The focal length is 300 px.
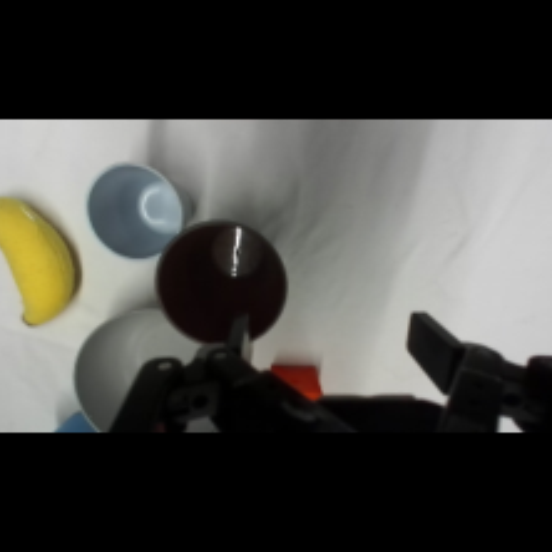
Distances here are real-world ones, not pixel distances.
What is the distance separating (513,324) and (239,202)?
0.358 metres

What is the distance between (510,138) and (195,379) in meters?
0.383

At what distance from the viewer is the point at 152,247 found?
29.6cm

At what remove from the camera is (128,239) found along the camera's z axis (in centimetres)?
28.5

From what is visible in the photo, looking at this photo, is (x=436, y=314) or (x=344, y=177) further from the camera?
(x=436, y=314)

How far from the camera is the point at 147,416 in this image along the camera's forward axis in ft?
0.266

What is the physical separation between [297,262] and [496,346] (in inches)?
10.73

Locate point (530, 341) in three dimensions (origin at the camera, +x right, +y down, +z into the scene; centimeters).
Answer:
(31.7, 8.2, 37.1)

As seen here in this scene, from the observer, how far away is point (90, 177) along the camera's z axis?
314mm

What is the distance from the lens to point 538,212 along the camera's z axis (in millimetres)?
330

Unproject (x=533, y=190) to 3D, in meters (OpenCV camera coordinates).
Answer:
(0.277, -0.092, 0.323)

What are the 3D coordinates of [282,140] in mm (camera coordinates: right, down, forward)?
(6, -138, 307)

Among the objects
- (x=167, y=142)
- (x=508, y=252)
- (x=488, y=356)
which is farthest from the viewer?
(x=508, y=252)

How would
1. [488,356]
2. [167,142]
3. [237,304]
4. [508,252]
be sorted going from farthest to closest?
1. [508,252]
2. [167,142]
3. [237,304]
4. [488,356]

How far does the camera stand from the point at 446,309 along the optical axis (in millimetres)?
358

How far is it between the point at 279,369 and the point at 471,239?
0.266 meters

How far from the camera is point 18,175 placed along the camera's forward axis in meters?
0.313

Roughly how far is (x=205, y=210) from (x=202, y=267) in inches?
3.16

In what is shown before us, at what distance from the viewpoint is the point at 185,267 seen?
0.248 m

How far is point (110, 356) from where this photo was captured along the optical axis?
1.094 ft

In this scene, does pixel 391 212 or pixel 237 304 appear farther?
pixel 391 212

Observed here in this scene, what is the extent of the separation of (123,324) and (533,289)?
46.8 centimetres

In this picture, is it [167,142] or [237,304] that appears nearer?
[237,304]
